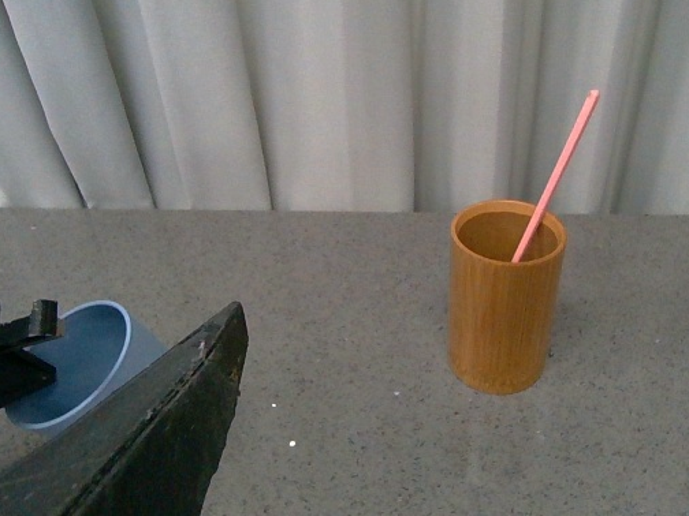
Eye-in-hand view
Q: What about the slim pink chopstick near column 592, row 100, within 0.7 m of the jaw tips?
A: yep
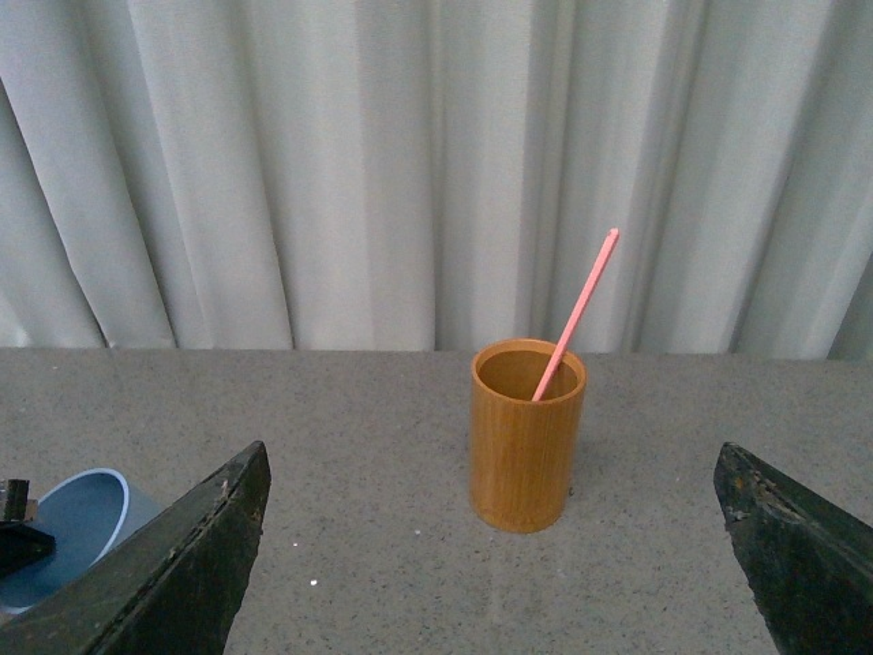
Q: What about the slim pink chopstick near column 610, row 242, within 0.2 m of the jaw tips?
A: nope
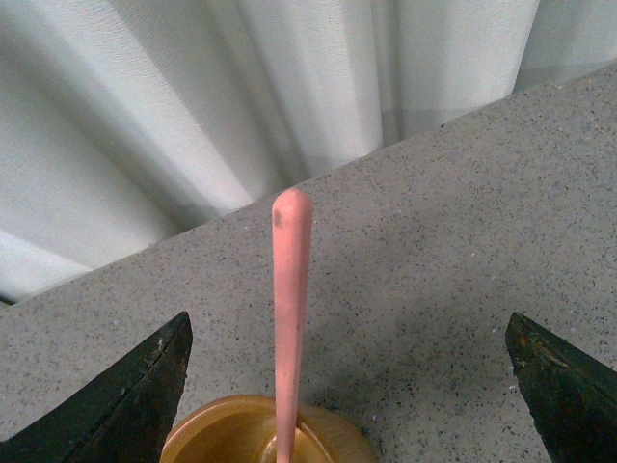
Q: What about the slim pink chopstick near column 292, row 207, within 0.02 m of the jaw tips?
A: nope
